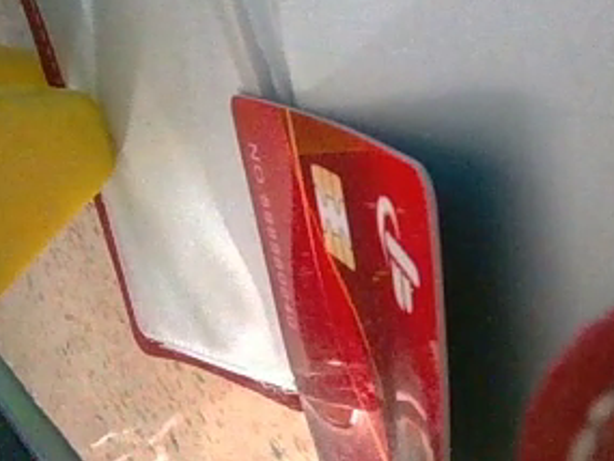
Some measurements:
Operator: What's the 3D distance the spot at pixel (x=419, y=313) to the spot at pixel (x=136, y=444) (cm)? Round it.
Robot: 18
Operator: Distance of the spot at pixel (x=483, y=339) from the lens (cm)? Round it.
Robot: 9
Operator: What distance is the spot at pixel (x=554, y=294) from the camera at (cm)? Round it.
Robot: 8
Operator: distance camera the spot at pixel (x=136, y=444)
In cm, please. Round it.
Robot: 24
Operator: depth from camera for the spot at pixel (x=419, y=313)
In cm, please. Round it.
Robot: 8
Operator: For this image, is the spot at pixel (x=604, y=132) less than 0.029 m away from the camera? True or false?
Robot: False
